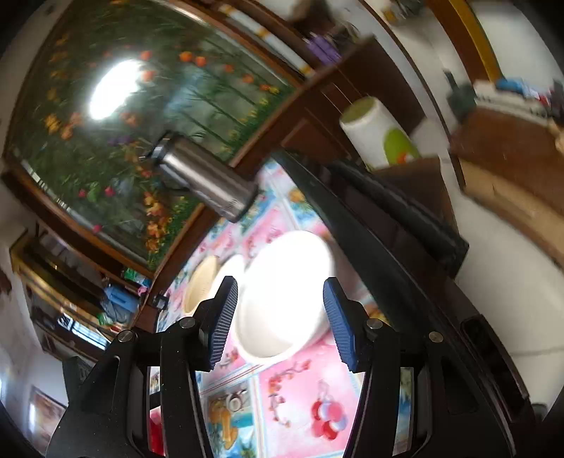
[request] Is the distance from the camera to point (391, 342) smaller than the distance from the camera to the beige bowl at (201, 285)? Reply YES or NO. If something is missing from the image, reply "null".
[reply] YES.
[request] Can you measure point (350, 101) to the tall steel flask at (204, 180)? If something is missing from the image, reply "null".
[reply] 45.8 inches.
